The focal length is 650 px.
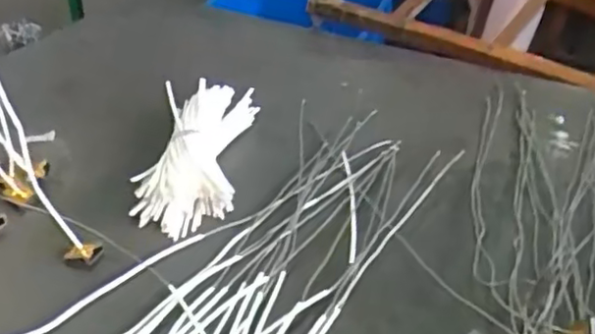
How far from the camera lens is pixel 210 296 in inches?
24.73

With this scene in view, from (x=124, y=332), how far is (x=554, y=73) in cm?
83.9

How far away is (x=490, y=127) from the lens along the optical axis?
36.08 inches

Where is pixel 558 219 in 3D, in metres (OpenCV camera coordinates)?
(0.279, 0.056, 0.704)

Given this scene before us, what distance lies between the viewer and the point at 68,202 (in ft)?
2.654

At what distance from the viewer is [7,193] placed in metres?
0.785

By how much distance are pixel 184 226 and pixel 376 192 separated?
233mm

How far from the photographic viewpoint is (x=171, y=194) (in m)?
0.744

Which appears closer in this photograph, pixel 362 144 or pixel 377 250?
pixel 377 250

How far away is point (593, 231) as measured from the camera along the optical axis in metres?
0.730

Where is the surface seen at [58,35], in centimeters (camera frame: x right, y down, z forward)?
(-47.2, -25.9, 128.8)

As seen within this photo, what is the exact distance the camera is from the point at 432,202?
78.9 cm

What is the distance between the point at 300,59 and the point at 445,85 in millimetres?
259

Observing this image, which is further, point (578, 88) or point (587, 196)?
point (578, 88)

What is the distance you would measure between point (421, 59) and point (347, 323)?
0.658m

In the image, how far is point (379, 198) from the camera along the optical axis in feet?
2.587

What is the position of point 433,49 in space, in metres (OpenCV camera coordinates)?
(0.243, -0.209, 1.172)

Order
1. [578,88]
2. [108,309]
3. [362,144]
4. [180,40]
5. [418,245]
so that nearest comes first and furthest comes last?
[108,309] < [418,245] < [362,144] < [578,88] < [180,40]

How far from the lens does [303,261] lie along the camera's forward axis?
0.679m

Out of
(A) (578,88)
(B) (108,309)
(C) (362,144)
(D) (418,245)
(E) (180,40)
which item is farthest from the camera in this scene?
(E) (180,40)

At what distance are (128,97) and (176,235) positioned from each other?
0.443 m

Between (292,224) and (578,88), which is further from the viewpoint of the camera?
(578,88)

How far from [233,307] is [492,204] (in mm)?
354
